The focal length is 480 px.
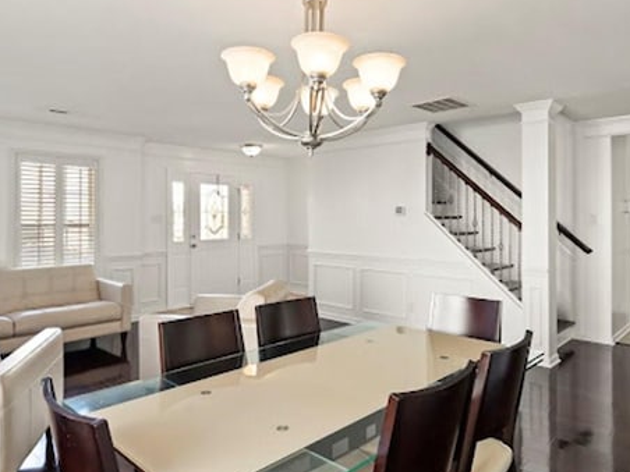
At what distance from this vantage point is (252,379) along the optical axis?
6.82ft

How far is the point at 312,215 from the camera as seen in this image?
6941 mm

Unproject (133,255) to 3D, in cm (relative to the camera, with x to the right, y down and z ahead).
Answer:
(-245, 26, 648)

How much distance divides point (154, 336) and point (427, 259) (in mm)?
3297

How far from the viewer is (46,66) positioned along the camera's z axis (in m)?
3.38

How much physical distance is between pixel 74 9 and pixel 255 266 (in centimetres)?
601

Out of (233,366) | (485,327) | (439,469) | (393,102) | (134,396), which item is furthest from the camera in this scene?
(393,102)

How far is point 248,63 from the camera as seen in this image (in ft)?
6.72

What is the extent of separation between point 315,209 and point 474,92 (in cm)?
315

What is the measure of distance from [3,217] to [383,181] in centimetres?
444

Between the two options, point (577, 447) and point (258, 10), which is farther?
point (577, 447)

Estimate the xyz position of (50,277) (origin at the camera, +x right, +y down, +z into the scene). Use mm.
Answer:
(-2825, 444, 5118)

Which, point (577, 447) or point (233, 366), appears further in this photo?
point (577, 447)

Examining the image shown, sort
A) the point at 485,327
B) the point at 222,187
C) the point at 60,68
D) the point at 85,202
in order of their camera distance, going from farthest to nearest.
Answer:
1. the point at 222,187
2. the point at 85,202
3. the point at 60,68
4. the point at 485,327

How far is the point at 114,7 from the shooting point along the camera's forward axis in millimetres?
2439

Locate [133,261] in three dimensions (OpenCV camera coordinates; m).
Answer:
(-2.46, 0.33, 6.49)

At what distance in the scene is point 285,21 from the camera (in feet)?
8.55

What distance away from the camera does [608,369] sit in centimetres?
455

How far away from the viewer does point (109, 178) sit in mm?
6199

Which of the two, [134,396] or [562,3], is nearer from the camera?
[134,396]

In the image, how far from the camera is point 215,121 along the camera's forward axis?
5.37m

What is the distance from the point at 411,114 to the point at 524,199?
142cm

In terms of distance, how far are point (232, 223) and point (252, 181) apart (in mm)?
815
